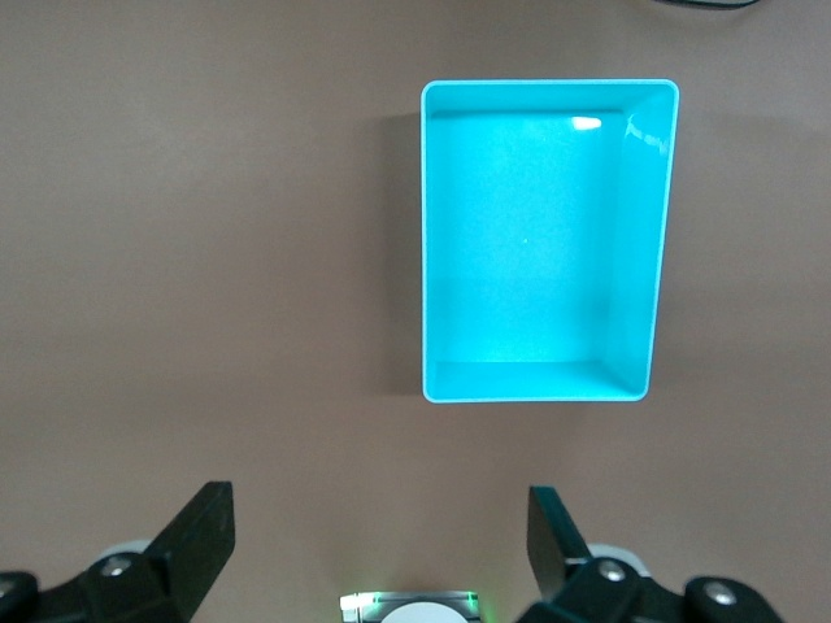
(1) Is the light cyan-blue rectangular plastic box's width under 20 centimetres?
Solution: No
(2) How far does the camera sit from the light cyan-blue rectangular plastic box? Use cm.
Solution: 57.9
